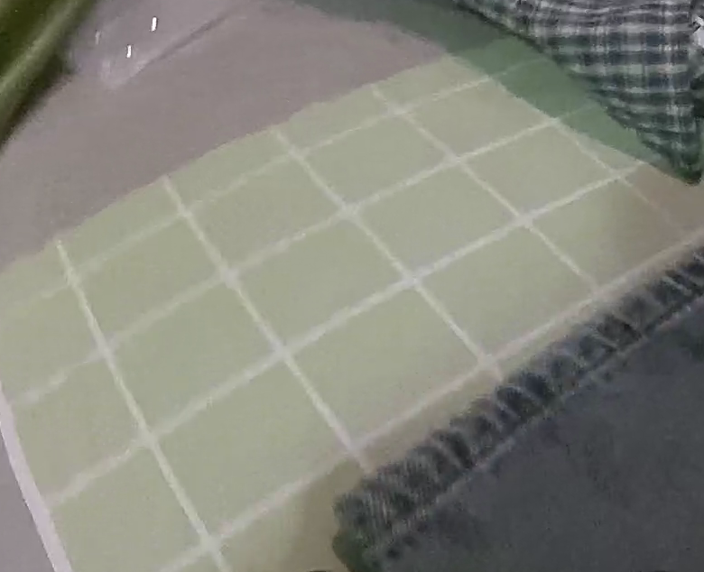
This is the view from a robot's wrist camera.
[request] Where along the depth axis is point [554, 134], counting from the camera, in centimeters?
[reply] 25.2 cm
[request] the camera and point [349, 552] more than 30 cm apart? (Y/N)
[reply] N
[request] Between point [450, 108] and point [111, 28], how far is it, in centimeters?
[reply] 19.4 cm
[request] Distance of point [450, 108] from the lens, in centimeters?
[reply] 26.5 cm
